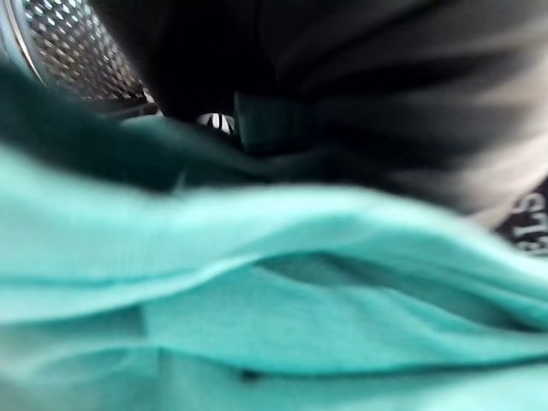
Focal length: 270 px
distance the surface at <461, 384> to the surface at <244, 246> - 0.066m
the surface at <425, 219> range from camera - 0.072m
the surface at <425, 219> to the surface at <50, 331> straight line - 0.101m
the surface at <225, 321> → the surface at <288, 320> length - 0.017m
